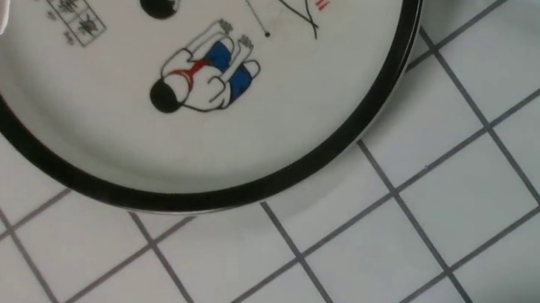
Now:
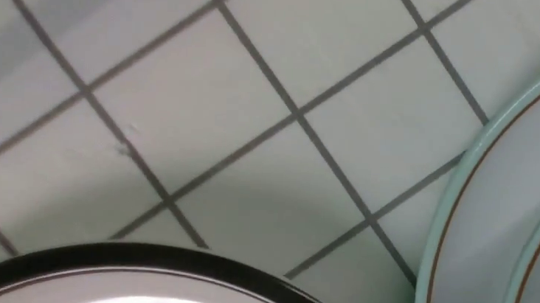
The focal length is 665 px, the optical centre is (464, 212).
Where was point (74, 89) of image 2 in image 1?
out of view
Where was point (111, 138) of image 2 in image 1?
out of view
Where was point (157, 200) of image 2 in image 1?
out of view
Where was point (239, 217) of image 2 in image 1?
out of view
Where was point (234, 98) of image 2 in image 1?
out of view
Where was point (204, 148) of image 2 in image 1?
out of view
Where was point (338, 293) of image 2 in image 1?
out of view
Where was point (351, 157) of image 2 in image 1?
out of view
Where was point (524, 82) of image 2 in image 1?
out of view
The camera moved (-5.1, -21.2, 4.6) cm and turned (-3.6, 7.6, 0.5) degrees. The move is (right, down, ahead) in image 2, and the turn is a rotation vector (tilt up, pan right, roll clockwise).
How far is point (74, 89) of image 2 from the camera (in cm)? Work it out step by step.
In image 1: out of view, so can't triangulate
Depth: about 20.5 cm
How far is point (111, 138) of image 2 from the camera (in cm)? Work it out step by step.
In image 1: out of view, so can't triangulate
Depth: about 20.7 cm
